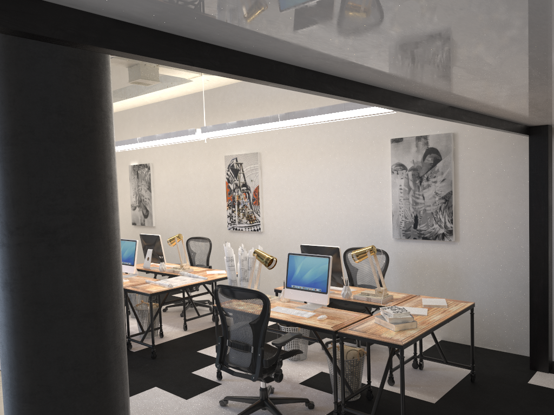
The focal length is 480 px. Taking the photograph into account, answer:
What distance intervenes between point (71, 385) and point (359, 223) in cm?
456

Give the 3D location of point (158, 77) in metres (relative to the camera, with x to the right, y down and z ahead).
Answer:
(-1.23, -1.43, 4.99)

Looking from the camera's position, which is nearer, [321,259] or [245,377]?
[245,377]

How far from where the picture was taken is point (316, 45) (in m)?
1.59

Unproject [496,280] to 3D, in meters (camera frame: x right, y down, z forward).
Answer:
(2.30, 0.69, 5.03)

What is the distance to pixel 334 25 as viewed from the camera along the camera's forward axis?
1.40 meters

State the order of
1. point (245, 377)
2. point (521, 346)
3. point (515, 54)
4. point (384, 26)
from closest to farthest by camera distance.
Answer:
point (384, 26)
point (515, 54)
point (245, 377)
point (521, 346)

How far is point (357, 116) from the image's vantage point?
418 centimetres

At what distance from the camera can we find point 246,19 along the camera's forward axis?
4.34 ft

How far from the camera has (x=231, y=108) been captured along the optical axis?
7475 millimetres

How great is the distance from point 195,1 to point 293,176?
18.3ft

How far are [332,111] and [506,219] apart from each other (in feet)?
7.22

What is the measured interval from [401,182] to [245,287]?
2.19 meters

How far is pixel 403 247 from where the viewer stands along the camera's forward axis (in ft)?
18.7

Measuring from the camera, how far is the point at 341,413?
149 inches

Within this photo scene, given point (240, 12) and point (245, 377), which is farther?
point (245, 377)

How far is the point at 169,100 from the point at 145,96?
2014 mm

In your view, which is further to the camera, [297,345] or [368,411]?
[297,345]

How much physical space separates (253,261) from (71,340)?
2.61 m

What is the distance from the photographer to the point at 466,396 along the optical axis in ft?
13.2

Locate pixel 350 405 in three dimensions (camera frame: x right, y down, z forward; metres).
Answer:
(0.61, 1.56, 3.94)

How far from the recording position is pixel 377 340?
3359 mm

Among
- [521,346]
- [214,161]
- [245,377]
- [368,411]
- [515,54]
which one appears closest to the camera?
[515,54]
